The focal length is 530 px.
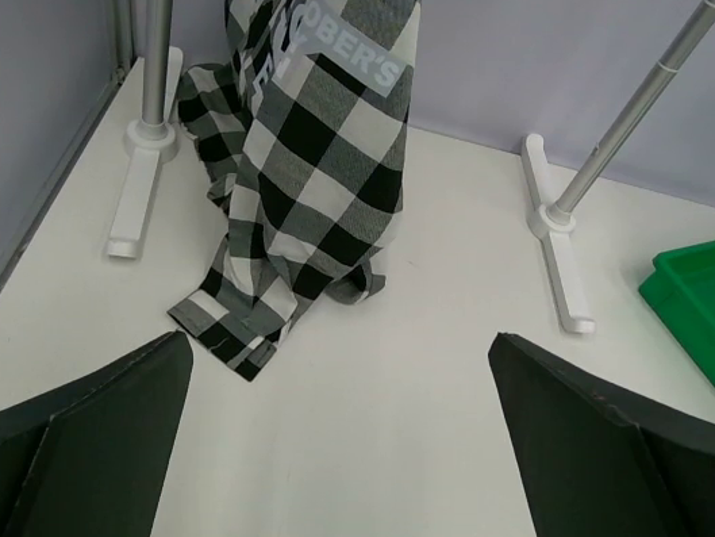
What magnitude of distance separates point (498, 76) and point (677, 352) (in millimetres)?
448

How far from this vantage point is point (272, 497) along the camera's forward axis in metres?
0.431

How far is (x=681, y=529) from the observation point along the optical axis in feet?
0.220

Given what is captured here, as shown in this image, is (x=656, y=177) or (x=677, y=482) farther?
(x=656, y=177)

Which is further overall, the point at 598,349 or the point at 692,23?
the point at 598,349

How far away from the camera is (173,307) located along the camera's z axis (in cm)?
50.8

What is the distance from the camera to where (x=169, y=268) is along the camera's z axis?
1.784ft

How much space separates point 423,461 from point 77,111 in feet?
1.924

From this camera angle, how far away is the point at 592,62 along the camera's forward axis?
2.454 ft

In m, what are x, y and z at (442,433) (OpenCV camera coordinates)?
(0.082, 0.160, 0.509)

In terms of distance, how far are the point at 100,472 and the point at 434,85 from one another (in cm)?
77.8

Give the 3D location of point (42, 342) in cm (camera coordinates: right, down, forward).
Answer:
(-28.1, 6.6, 46.0)

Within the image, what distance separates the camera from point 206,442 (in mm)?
445

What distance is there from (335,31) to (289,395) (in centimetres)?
31.4

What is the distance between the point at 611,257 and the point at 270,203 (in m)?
0.532

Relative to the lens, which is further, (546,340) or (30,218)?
(546,340)

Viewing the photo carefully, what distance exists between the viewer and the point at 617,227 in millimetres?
799

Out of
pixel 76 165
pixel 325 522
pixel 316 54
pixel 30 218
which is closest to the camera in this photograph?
pixel 316 54

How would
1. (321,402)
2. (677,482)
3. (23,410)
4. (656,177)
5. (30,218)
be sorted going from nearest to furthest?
1. (677,482)
2. (23,410)
3. (321,402)
4. (30,218)
5. (656,177)

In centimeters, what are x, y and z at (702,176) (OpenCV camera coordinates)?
(58.2, -15.5, 89.3)

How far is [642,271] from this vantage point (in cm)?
75.0

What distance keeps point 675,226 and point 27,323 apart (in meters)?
0.897

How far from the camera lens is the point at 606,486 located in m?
0.087
